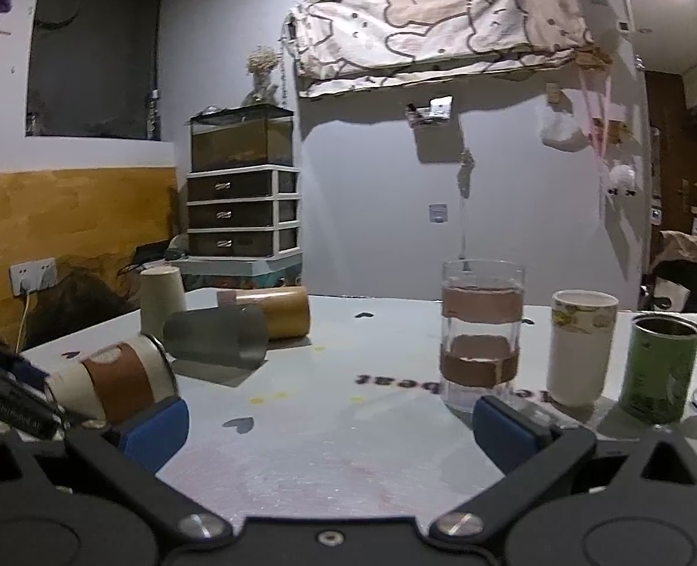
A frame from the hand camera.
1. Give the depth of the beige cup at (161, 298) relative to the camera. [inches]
21.5in
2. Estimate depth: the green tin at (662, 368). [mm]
309mm
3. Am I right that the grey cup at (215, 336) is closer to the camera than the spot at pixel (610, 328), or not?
no
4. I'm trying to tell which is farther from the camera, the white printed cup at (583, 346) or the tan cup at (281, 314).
the tan cup
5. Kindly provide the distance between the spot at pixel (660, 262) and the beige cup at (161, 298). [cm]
130.5cm
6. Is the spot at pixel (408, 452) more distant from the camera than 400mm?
no
